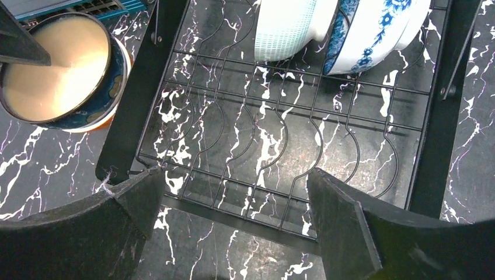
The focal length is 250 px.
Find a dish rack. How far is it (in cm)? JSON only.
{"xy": [128, 116], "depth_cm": 25.9}
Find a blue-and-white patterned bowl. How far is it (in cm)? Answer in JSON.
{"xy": [379, 29], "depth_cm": 17.9}
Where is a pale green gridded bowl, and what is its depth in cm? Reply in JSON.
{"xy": [286, 29], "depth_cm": 20.8}
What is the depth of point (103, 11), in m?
0.34
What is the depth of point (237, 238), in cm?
27.2
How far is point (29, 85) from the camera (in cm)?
26.0
